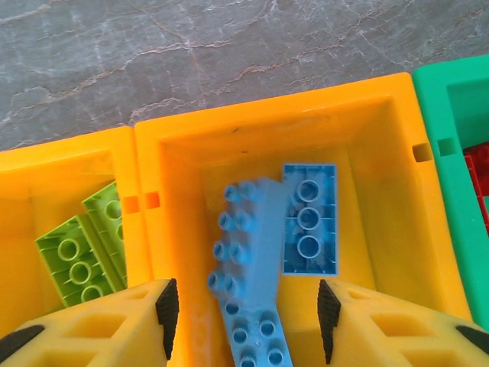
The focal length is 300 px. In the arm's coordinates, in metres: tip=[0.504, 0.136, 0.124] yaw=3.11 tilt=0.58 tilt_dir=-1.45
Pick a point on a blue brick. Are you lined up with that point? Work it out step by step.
Blue brick: at (248, 303)
Spot straight below the gripper: (259, 263)
Gap right in the picture: about -0.005 m
Gap up in the picture: about -0.020 m
Picture right, in the arm's axes = (cos(yaw), sin(yaw)) = (cos(3.11), sin(3.11)) = (-1.000, 0.032)
Picture up, in the arm's axes = (-sin(yaw), cos(yaw)) = (-0.032, -1.000)
Move = gap right * picture right + gap up * picture up = -0.005 * (-1.000, 0.032) + (-0.020) * (-0.032, -1.000) = (0.006, 0.020) m
New position = tip + move = (0.504, 0.136) + (0.006, 0.020) = (0.510, 0.156) m
Distance to move = sqrt(0.006^2 + 0.020^2) = 0.021 m
Lined up (within 0.02 m)? 0.021 >= 0.02, so no
